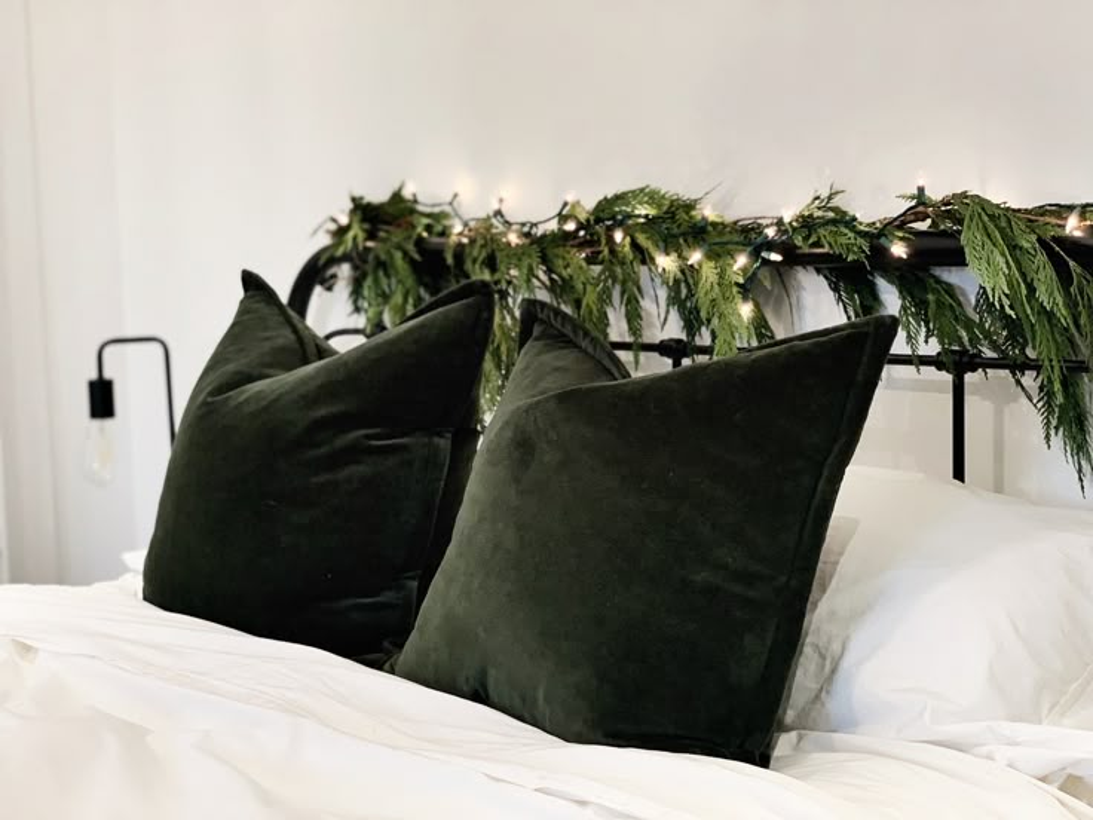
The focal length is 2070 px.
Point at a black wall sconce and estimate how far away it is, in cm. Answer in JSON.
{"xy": [106, 410], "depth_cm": 391.0}
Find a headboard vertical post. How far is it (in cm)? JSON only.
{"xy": [958, 424], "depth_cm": 274.8}
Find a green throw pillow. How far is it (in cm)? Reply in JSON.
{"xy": [648, 538], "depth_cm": 230.8}
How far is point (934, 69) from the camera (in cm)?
277.8
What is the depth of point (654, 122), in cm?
314.0
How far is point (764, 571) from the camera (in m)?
2.29
